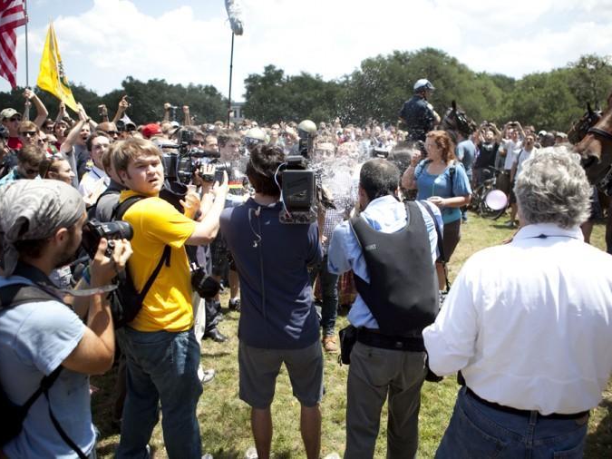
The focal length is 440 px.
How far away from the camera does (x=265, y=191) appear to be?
274cm

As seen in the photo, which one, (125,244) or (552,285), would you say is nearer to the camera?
(552,285)

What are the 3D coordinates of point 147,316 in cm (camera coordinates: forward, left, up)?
(258, 93, -51)

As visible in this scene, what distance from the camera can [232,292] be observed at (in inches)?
249

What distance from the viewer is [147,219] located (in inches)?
95.6

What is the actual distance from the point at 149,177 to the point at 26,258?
1042mm

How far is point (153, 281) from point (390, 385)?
1.57m

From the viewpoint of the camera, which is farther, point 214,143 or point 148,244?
point 214,143

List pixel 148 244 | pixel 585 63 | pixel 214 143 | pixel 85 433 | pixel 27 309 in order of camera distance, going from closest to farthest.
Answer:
pixel 27 309 → pixel 85 433 → pixel 148 244 → pixel 214 143 → pixel 585 63

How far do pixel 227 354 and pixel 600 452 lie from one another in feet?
12.2

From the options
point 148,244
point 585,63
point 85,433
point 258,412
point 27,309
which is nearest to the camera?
point 27,309

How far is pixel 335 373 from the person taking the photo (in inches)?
186

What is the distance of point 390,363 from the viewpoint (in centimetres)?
255

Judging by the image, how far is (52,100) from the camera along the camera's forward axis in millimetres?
44559

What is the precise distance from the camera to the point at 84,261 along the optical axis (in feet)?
7.54

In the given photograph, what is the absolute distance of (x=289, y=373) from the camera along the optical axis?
2924mm

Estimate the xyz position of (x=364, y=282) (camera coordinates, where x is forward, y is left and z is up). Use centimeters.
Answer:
(253, -34, -31)

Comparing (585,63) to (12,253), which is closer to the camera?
(12,253)

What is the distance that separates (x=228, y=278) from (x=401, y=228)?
180 inches

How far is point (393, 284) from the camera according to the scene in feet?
7.99

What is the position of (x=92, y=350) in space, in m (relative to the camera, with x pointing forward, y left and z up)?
(1.71, 0.83, -0.47)

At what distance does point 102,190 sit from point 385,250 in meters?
3.25

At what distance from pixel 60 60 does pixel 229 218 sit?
8530 mm
